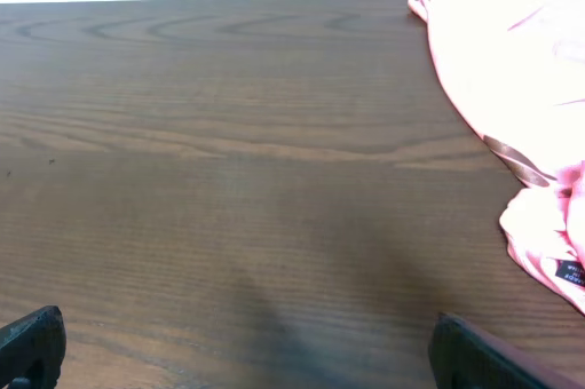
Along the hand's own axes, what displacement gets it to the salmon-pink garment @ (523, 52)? 27.9 centimeters right, then 5.7 centimeters up, then 33.5 centimeters forward
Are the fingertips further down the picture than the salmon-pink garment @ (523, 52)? yes
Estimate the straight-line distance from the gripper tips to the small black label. 22.3 centimeters
